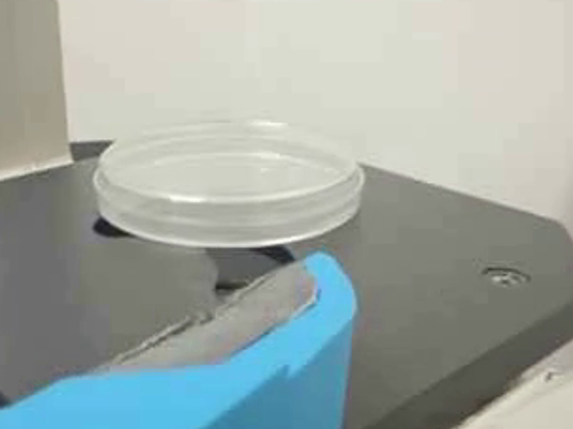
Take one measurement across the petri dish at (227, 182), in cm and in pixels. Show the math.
Physical size ≈ 8.1 cm
Edge pixels: (95, 184), (362, 184)
Size in the image = 362 − 95 = 267 px
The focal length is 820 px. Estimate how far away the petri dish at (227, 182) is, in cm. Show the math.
Distance = focal length × physical size ÷ size in the image = 820 × 8.1 ÷ 267 = 24.9 cm
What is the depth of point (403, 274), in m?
0.212
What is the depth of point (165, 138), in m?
0.276
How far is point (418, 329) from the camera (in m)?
0.186
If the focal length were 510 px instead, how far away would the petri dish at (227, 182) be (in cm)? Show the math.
Distance = focal length × physical size ÷ size in the image = 510 × 8.1 ÷ 267 = 15.5 cm
